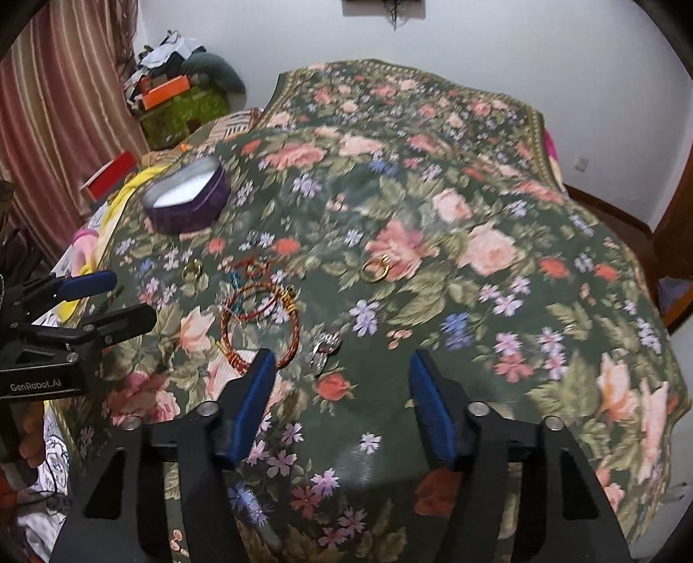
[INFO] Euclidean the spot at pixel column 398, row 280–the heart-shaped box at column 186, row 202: 0.188 metres
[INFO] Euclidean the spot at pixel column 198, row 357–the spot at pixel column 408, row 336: 0.129 metres
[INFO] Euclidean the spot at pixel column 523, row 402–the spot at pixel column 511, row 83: 1.546 metres
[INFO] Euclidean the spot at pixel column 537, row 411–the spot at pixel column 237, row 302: 0.185 metres
